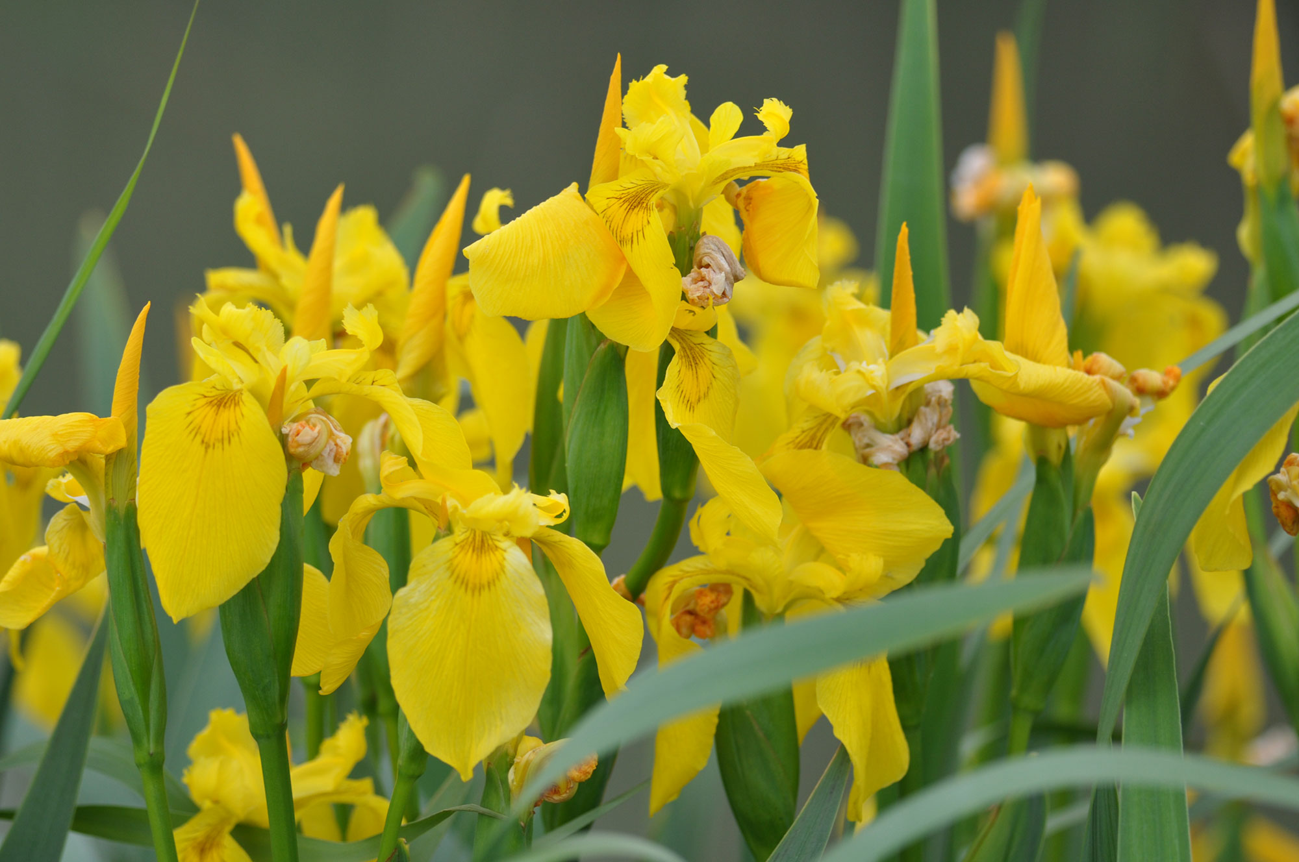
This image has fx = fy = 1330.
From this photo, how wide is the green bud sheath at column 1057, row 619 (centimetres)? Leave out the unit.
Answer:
1.7
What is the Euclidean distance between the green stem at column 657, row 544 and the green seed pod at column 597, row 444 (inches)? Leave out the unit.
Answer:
1.3
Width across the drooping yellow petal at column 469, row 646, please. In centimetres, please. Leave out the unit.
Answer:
3.3
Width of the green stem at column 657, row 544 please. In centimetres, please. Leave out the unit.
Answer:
0.6
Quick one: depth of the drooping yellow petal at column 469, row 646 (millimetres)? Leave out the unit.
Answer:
274
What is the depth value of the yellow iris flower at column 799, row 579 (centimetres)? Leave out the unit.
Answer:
32.1
